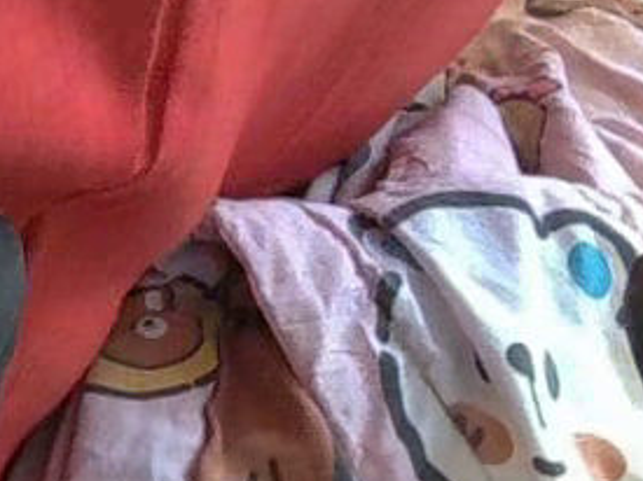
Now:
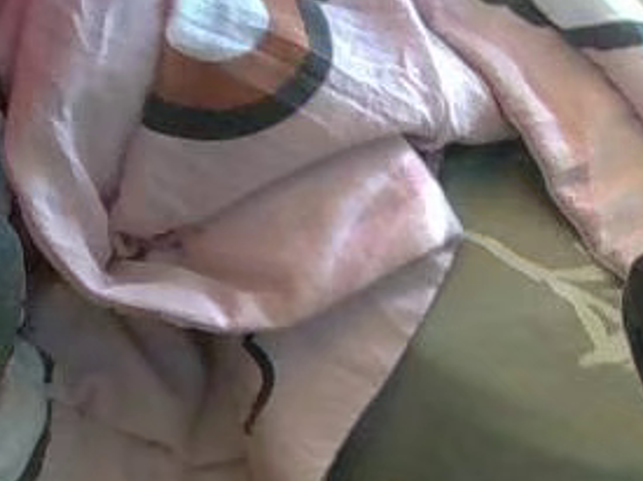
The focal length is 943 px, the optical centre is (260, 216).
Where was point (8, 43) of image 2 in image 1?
out of view
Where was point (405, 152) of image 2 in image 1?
out of view
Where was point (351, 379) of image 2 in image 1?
out of view
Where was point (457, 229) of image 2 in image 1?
out of view
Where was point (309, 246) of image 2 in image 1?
out of view
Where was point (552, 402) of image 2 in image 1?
out of view
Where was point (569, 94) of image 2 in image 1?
out of view
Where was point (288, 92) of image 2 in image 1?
out of view
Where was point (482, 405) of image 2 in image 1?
out of view
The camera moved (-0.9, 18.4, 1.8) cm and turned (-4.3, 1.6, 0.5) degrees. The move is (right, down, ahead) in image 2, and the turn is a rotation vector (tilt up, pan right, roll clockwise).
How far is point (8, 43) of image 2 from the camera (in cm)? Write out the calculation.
In image 1: out of view, so can't triangulate
Estimated depth ≈ 29.4 cm
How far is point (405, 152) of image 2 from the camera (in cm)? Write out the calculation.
In image 1: out of view, so can't triangulate
Estimated depth ≈ 32.2 cm
